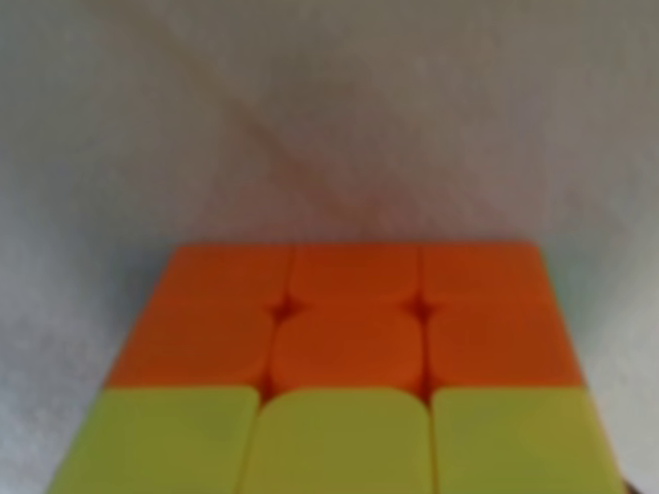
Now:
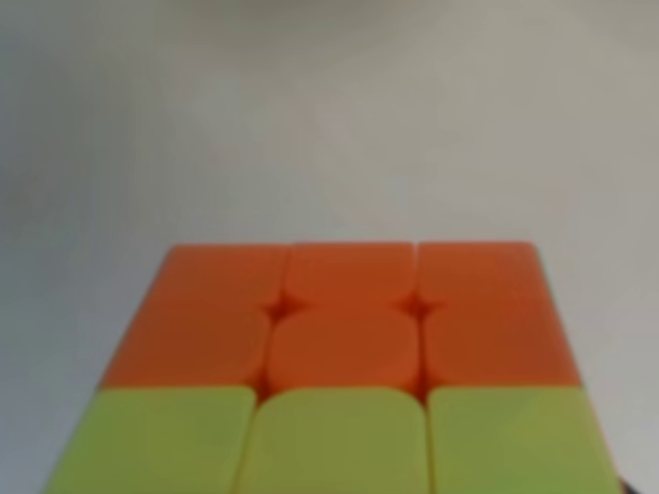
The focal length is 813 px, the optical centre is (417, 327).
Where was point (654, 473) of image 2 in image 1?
out of view
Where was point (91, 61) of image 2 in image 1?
out of view
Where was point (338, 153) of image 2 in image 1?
out of view
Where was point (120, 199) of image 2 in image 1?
out of view
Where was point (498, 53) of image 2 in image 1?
out of view
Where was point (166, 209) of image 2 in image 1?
out of view
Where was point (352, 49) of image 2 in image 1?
out of view
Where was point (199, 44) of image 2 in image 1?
out of view
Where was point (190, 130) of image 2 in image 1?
out of view
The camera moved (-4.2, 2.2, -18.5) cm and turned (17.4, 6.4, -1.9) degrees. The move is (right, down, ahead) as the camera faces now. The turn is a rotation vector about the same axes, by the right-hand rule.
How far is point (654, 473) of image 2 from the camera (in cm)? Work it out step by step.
In image 1: out of view, so can't triangulate
Depth by eye ≈ 33.3 cm
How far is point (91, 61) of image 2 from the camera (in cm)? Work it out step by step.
In image 1: out of view, so can't triangulate
Depth by eye ≈ 26.4 cm
